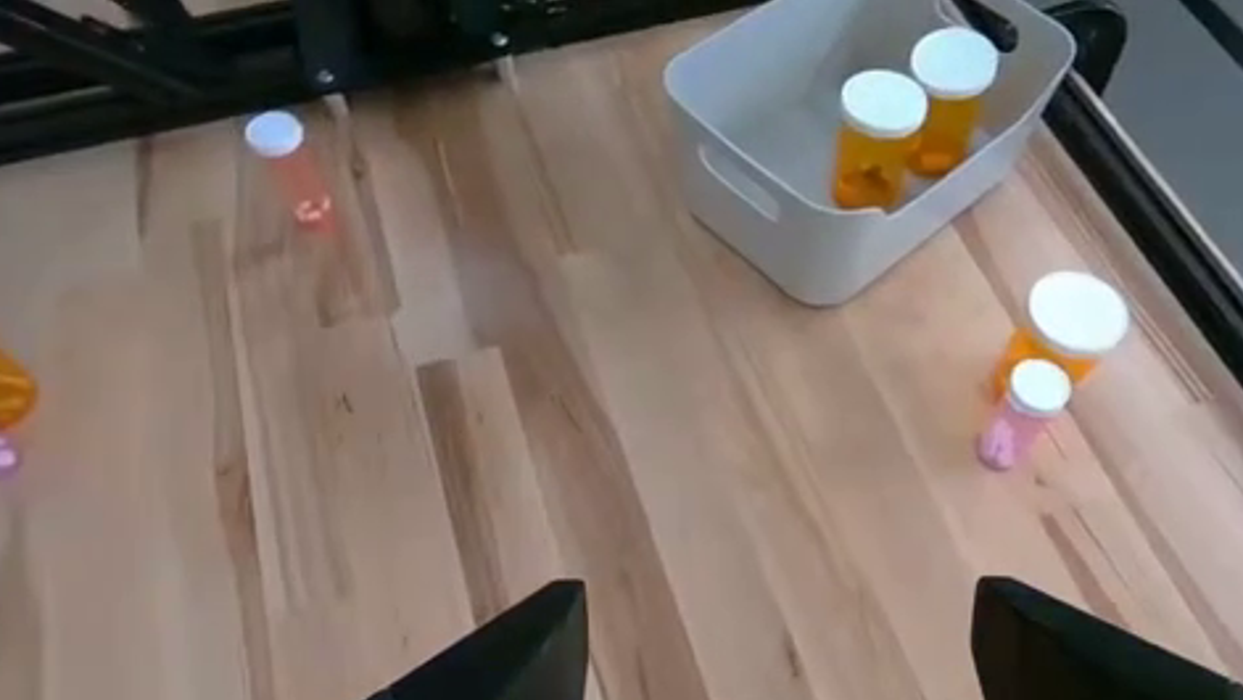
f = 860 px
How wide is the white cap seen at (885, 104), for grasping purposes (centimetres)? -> It measures about 4.3cm.
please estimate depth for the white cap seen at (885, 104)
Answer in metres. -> It's 0.439m away.
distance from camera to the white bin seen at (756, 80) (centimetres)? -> That's 48.2cm.
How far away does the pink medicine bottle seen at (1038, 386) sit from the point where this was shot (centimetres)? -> 37.4cm.
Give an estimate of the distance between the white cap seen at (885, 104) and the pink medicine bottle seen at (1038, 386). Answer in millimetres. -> They're about 174mm apart.
